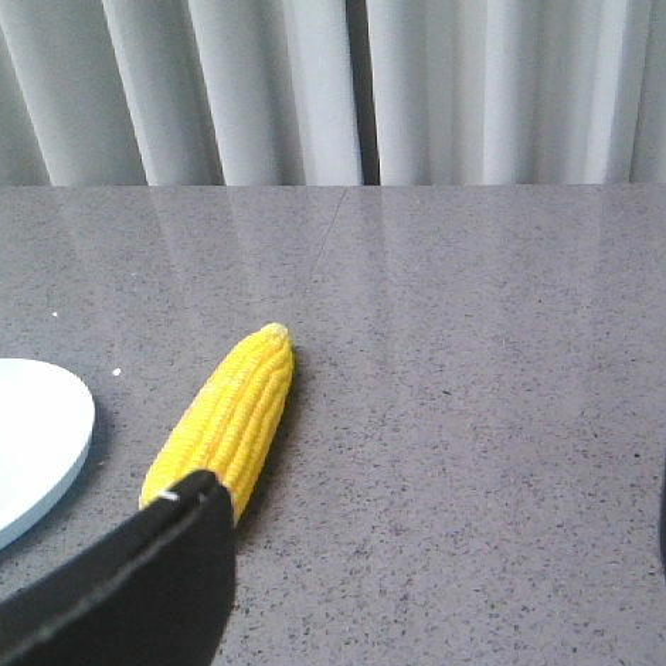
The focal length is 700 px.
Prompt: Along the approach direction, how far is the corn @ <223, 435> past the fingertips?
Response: 22.2 centimeters

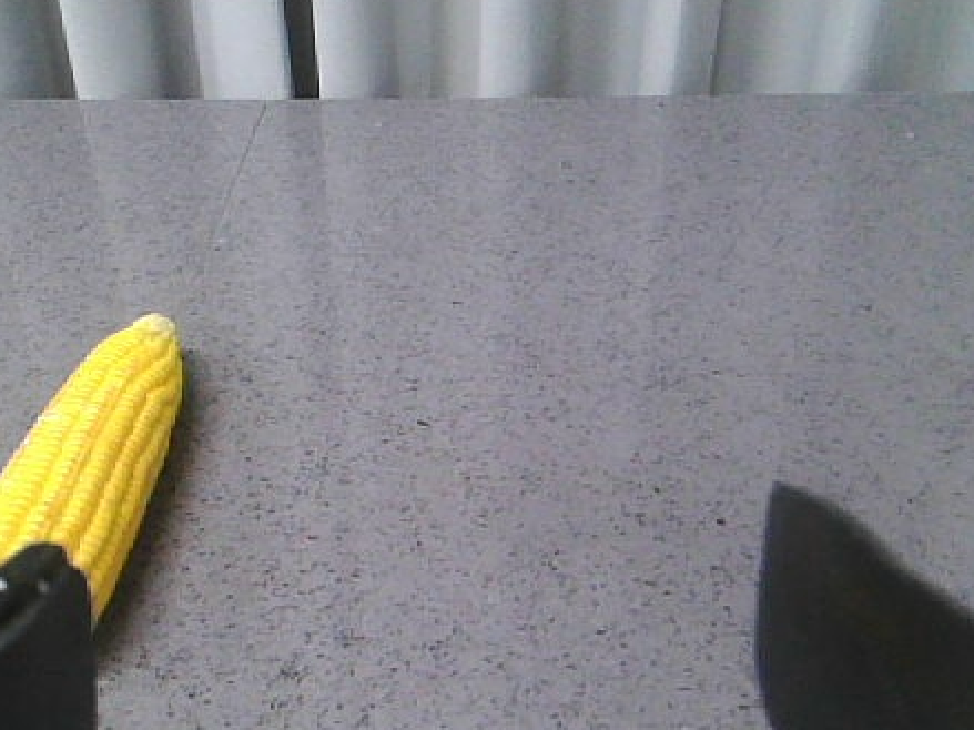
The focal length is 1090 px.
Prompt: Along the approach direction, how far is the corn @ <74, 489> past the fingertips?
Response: 22.2 centimeters

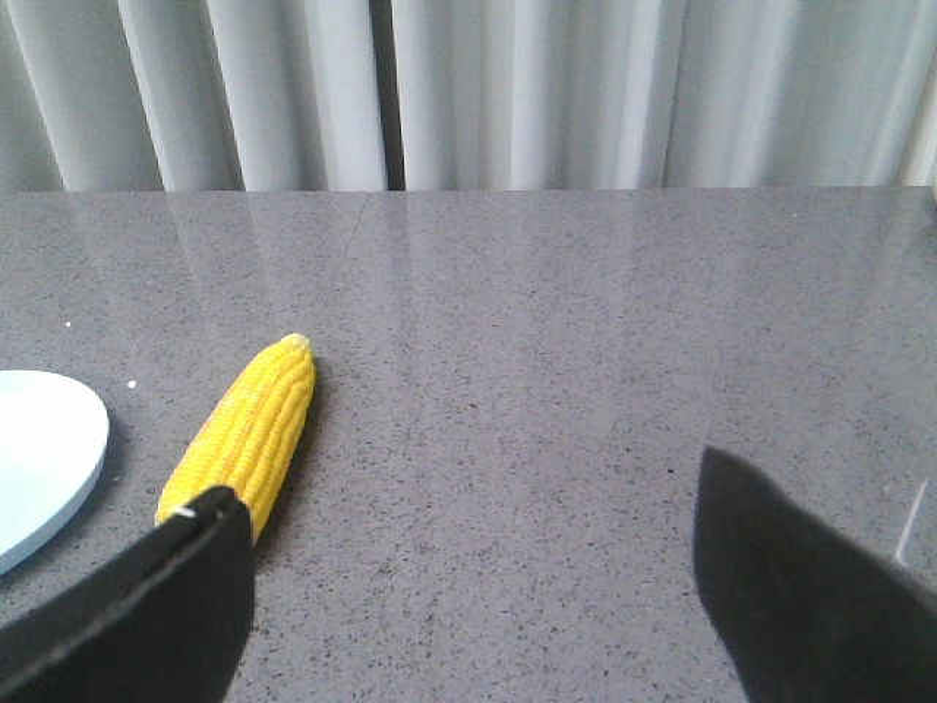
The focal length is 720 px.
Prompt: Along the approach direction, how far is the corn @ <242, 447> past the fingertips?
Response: 22.3 centimeters

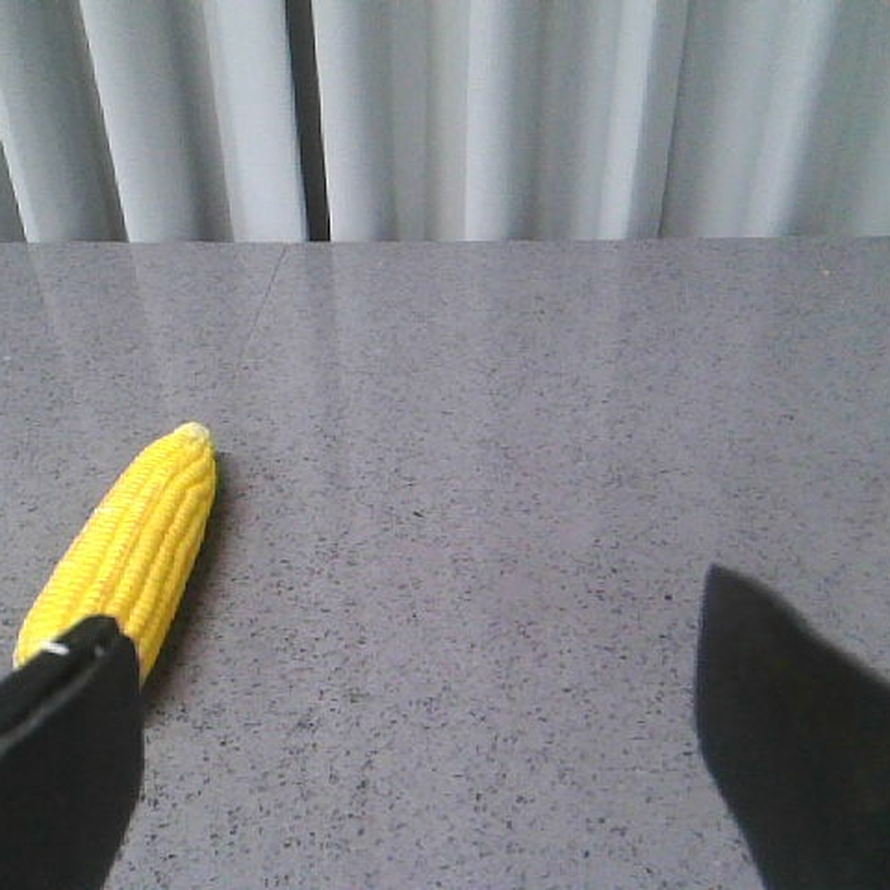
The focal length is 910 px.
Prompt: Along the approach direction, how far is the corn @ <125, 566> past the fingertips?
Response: 22.1 centimeters

